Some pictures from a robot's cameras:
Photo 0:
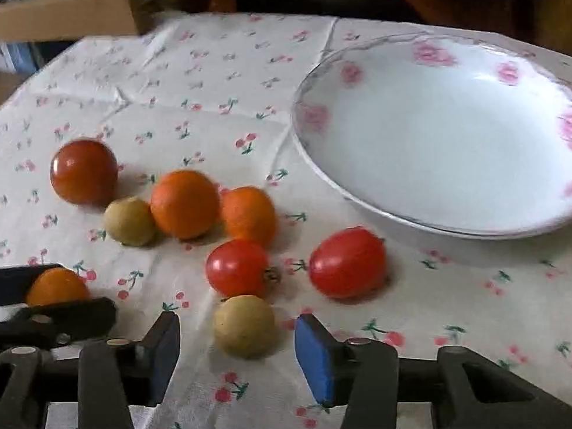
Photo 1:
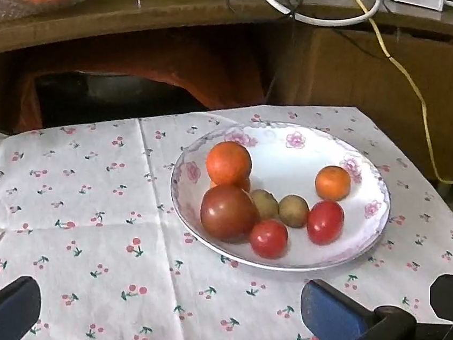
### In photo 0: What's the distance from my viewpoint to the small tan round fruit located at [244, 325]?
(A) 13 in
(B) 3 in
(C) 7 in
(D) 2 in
C

